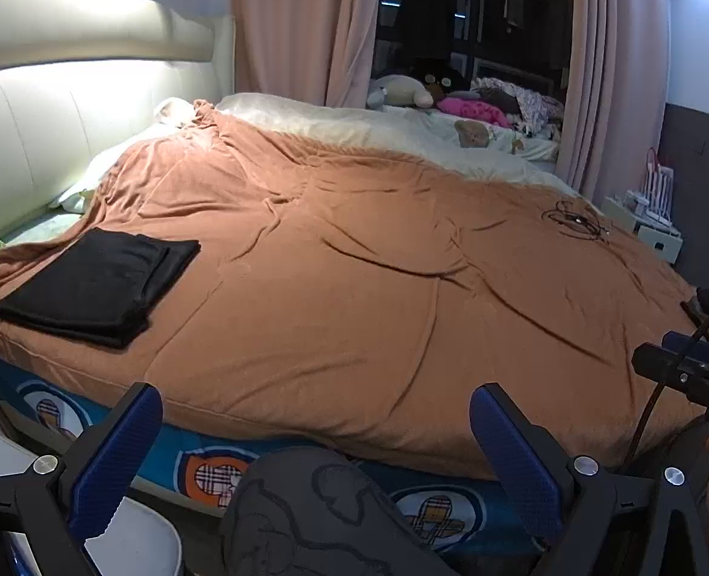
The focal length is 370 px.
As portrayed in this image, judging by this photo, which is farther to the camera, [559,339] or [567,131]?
[567,131]

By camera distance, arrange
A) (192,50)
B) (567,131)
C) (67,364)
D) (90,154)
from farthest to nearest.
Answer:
(567,131) > (192,50) > (90,154) > (67,364)

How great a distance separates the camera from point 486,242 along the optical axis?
810 mm

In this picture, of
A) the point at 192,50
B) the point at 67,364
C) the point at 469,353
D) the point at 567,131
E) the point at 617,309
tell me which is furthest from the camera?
the point at 567,131

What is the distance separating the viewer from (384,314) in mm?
509

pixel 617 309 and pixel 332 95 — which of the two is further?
pixel 332 95

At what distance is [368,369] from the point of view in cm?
40.4

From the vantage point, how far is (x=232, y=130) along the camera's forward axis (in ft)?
3.405

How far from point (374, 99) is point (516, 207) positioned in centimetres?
99.1

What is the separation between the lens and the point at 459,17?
6.044 feet

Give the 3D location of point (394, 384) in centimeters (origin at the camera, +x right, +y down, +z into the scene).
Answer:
(4.4, 10.3, 38.9)

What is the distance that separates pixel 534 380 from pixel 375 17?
1708 mm

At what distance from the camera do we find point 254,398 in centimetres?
34.4

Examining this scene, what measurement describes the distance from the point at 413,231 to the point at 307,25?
1344mm

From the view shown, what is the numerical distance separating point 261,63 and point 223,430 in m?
1.747

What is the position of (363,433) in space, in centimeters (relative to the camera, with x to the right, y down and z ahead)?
(1.0, 13.6, 32.8)

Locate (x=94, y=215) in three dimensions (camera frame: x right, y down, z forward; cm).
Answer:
(-56.1, -15.5, 65.2)

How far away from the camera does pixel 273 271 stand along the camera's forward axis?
0.571m

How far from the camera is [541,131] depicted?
172.5cm

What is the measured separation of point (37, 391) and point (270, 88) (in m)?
1.681

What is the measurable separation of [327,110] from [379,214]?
83.1 cm

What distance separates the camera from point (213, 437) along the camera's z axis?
1.139 feet

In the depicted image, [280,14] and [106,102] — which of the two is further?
[280,14]
